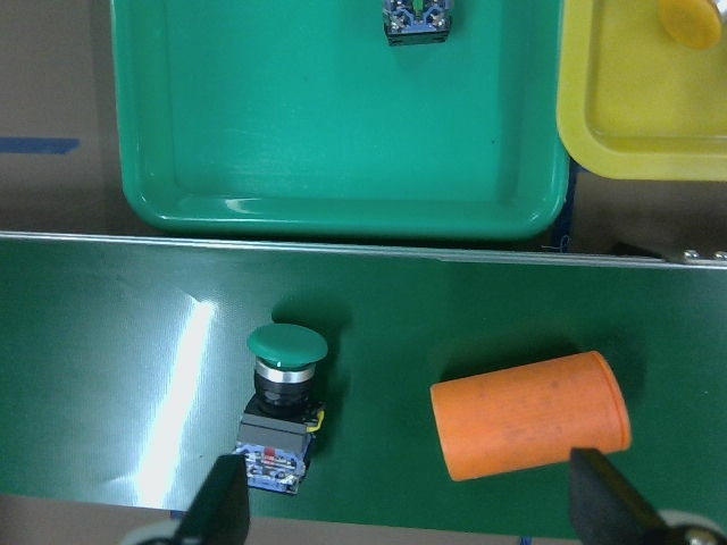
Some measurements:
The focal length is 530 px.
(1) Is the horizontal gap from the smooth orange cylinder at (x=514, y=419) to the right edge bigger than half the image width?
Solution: no
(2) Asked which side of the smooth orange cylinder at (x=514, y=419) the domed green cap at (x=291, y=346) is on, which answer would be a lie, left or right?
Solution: right
